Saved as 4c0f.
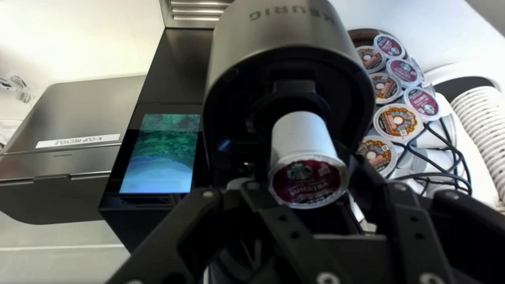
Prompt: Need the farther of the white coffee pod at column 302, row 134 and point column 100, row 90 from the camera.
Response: point column 100, row 90

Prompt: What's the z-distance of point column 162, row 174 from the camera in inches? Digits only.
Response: 9.6

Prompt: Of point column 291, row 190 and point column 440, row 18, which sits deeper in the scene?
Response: point column 440, row 18

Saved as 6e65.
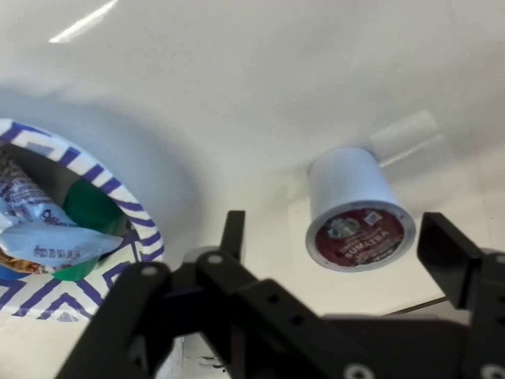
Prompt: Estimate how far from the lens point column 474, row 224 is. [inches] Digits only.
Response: 9.2

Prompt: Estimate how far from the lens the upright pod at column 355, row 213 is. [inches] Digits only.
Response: 6.3

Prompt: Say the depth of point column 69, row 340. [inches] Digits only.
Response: 13.2

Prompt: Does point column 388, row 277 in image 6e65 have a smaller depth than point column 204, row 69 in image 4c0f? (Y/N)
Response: Y

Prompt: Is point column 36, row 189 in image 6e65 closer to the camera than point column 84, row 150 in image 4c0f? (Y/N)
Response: Y

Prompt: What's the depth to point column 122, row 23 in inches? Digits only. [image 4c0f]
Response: 17.4

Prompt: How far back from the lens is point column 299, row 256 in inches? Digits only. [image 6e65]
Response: 10.0

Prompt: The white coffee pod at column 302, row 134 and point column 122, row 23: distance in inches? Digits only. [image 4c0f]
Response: 15.9

